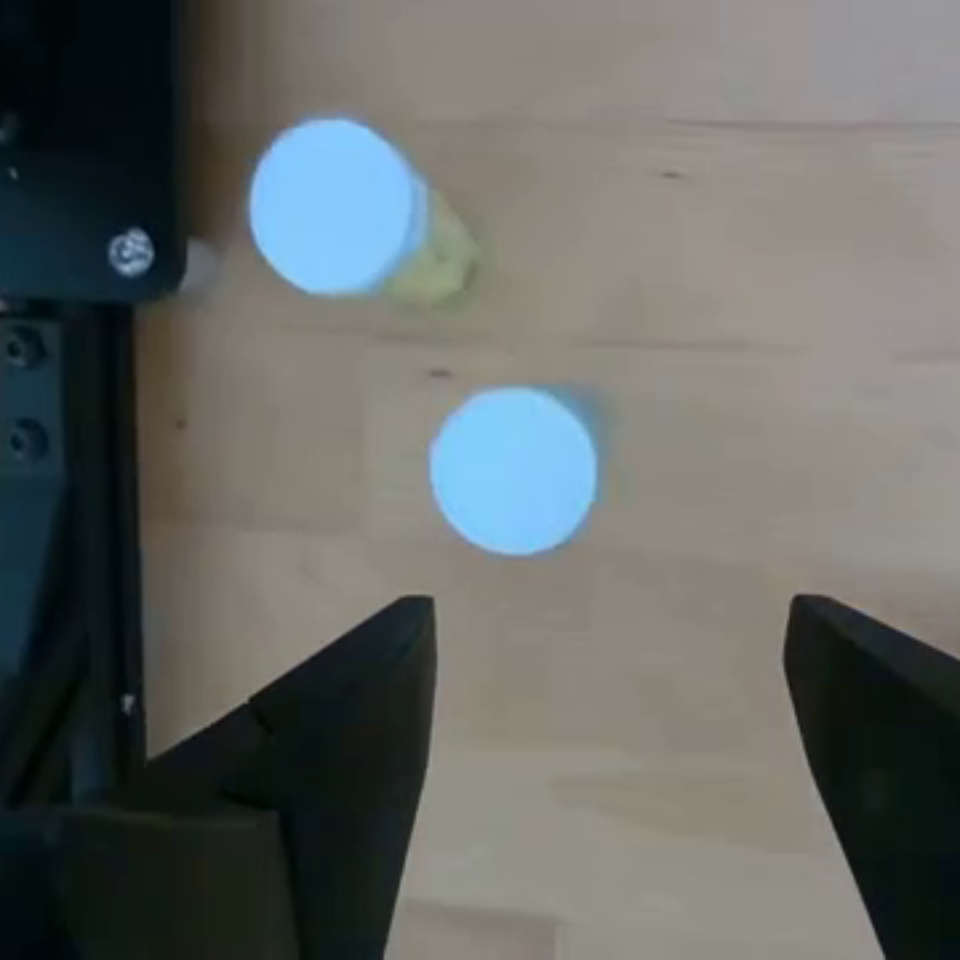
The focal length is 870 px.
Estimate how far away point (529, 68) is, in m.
0.188
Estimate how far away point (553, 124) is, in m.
0.189
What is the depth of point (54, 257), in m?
0.183
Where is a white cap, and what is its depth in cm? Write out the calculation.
Location: (337, 188)
Edge pixels: (273, 146), (395, 269)
Span in pixels = √((395 − 273)² + (269 − 146)²) = 173 px
Real span ≈ 2.8 cm
Depth = focal length × real span / span in pixels = 870 × 2.8 / 173 = 14.1 cm
